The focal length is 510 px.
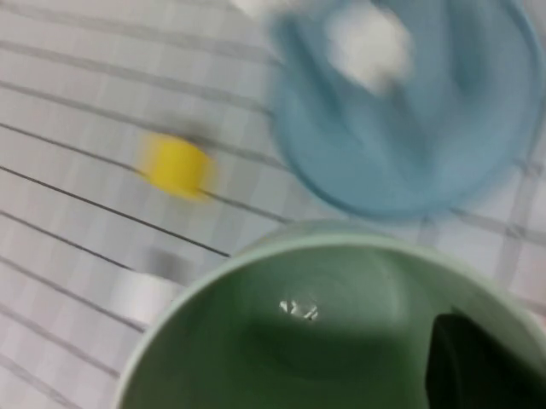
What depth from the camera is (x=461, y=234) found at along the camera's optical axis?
0.345m

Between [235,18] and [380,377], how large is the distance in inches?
14.13

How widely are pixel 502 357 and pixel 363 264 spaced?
88 mm

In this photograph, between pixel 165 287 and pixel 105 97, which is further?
pixel 105 97

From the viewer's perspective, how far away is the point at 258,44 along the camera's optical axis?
43.3cm

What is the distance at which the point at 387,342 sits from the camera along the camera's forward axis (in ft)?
0.585

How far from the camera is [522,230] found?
0.331m

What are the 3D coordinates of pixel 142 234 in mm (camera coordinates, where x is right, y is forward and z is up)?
(-105, 439, -20)

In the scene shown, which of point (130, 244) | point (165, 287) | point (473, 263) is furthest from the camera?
point (130, 244)

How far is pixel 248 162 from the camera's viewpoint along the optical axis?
0.415 metres

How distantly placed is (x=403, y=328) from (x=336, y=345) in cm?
2.4

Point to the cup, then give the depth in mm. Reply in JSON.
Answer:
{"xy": [324, 324], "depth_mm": 185}

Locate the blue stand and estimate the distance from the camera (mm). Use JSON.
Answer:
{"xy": [402, 127], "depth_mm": 365}

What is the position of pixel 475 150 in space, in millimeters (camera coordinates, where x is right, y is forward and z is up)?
(141, 349, 41)

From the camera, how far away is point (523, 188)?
0.336 metres

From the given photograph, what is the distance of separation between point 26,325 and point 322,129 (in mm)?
313

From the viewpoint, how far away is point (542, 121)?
340 mm

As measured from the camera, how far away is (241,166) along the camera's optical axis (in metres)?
0.417

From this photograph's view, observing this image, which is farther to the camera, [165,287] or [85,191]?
[85,191]
